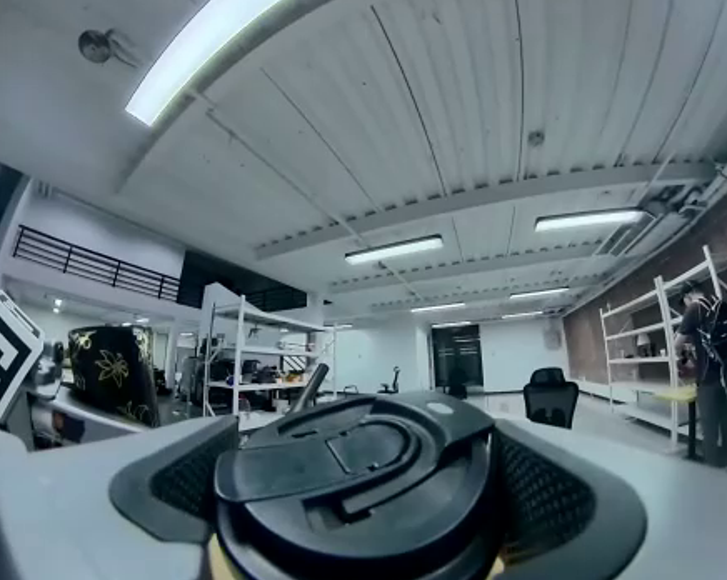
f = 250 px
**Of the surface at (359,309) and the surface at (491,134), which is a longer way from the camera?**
surface at (359,309)

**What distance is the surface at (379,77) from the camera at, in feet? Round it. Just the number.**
4

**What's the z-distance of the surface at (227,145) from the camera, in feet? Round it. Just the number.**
5

